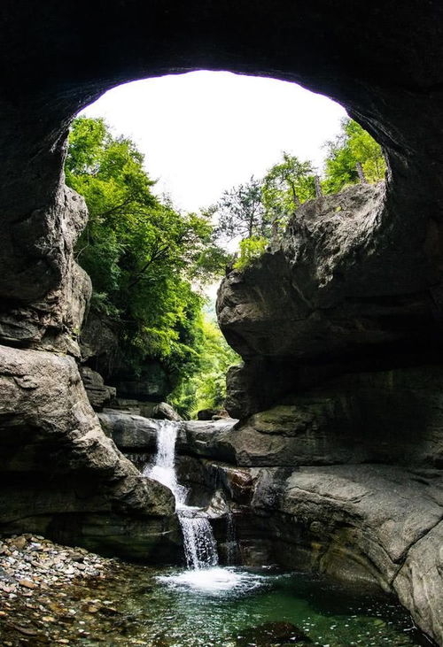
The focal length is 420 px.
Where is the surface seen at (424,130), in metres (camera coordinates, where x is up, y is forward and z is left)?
(2.36, 5.19, -2.49)

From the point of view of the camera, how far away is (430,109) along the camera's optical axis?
15.8 feet

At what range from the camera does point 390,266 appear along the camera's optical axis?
932cm

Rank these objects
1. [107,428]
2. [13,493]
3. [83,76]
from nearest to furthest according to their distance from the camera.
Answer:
[83,76] → [13,493] → [107,428]

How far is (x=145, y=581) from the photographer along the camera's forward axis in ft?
28.4

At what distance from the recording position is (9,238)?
7039mm

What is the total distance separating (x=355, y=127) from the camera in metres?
15.1

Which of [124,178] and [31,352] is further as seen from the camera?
[124,178]

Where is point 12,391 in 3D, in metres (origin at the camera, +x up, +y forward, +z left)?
(-1.38, 8.55, 4.21)

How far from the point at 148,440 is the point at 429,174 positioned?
1349 cm

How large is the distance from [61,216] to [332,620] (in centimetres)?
847

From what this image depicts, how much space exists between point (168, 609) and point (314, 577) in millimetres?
4298

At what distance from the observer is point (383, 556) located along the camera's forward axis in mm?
8609

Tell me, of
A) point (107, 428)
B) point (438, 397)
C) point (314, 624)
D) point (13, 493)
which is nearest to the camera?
point (314, 624)

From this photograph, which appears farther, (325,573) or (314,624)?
(325,573)

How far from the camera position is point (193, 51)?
449cm

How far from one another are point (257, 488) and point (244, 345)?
493cm

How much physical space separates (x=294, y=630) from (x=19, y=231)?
25.4ft

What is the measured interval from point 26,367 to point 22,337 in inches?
38.1

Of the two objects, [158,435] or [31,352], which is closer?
[31,352]

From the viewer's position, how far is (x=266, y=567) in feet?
36.4

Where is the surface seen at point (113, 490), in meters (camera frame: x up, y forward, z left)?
(-4.03, 10.21, 2.59)

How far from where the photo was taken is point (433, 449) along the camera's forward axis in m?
11.2
